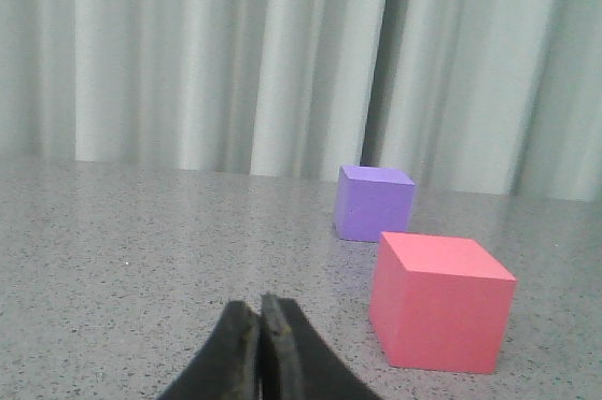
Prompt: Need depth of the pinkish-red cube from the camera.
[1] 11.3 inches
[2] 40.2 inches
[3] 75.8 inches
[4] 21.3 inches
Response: 1

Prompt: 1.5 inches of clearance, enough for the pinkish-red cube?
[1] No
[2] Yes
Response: 1

